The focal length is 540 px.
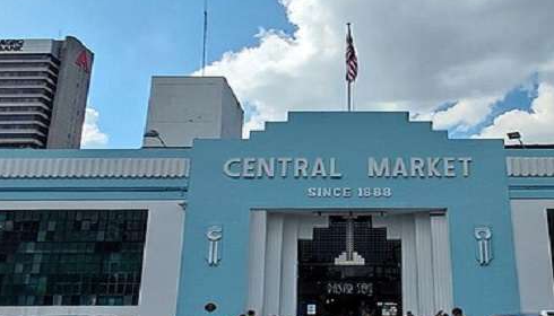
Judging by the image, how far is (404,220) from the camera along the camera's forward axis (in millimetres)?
22811

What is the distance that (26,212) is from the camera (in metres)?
22.5

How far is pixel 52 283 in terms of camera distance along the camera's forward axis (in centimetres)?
2165

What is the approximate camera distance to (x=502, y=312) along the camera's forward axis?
787 inches

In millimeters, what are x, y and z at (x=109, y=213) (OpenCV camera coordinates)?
(-6991, 2332, 22414)

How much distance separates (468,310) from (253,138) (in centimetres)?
1063

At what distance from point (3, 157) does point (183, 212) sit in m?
8.33

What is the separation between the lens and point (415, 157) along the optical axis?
22.0m

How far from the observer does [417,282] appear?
2179cm

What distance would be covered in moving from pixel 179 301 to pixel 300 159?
289 inches

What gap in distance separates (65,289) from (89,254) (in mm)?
1672

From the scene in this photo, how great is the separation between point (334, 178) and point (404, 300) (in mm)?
5680

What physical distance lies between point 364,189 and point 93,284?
37.8 ft

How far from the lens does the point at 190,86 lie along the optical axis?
32418 mm

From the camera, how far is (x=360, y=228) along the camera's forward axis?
75.9 ft

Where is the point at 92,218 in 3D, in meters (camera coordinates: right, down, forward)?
(-7.70, 2.52, 22.39)

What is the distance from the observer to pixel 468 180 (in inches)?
851

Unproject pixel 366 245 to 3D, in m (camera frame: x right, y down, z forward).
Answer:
(3.79, 3.70, 22.92)
